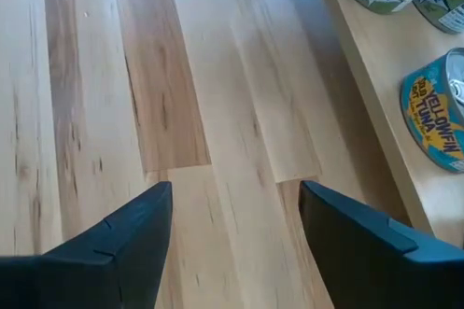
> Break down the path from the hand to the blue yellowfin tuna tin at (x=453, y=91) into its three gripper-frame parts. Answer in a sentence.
The three-part move needed to put the fingertips on the blue yellowfin tuna tin at (x=453, y=91) is 14.4 cm to the right, 1.8 cm up and 9.6 cm forward.
